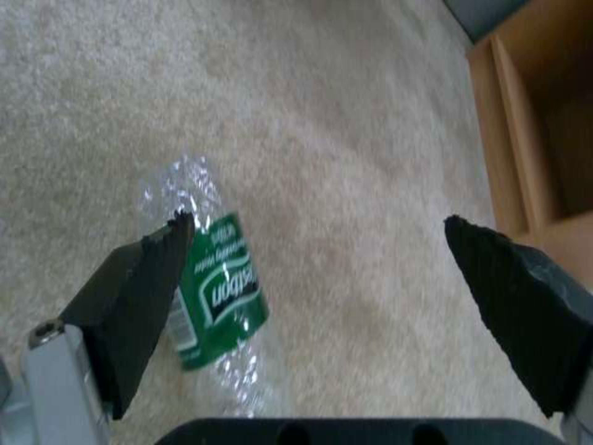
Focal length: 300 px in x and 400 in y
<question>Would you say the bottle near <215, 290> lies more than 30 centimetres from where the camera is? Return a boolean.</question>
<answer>False</answer>
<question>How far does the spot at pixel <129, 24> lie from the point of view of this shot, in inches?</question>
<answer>9.1</answer>
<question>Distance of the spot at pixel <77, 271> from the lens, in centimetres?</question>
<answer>17.6</answer>
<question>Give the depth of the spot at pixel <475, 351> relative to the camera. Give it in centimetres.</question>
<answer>44.3</answer>
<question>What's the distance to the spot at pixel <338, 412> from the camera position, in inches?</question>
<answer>10.6</answer>
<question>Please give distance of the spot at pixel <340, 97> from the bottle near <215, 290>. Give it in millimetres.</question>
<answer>280</answer>
